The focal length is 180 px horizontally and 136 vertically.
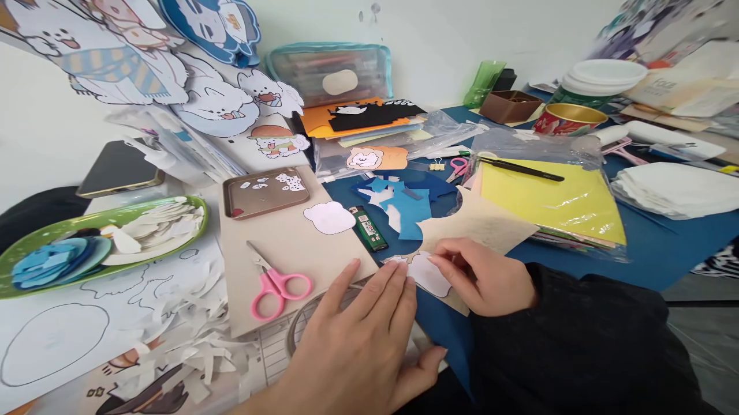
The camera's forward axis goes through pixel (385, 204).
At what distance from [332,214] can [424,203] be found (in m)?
0.126

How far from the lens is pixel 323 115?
0.976ft

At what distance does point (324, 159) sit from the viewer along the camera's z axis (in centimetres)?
28.3

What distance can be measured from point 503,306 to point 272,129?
1.129ft

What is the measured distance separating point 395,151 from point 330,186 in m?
0.123

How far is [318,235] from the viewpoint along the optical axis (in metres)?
0.211

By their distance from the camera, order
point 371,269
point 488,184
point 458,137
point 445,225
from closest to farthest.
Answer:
point 371,269 → point 445,225 → point 488,184 → point 458,137

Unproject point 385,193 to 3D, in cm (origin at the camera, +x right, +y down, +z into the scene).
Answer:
(0.0, -2.1, 26.2)

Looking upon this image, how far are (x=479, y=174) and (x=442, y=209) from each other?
84mm

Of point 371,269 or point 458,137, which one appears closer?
point 371,269

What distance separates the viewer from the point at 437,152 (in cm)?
34.7

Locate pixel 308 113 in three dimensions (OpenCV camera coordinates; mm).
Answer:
(-130, -204, 307)

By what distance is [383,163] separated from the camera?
0.235 metres

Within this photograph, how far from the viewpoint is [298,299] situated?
0.529 ft

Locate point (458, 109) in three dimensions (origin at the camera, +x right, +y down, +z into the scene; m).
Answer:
(0.209, -0.360, 0.521)

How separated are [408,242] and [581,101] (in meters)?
0.585

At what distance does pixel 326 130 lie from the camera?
263mm

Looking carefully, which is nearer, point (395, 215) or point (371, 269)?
point (371, 269)

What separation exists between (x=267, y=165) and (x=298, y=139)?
0.077 metres

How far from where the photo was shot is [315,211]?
8.94 inches

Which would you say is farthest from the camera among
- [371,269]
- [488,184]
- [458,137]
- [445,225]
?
[458,137]

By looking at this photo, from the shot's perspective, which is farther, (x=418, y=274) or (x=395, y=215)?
(x=395, y=215)

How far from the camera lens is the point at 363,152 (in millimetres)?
252
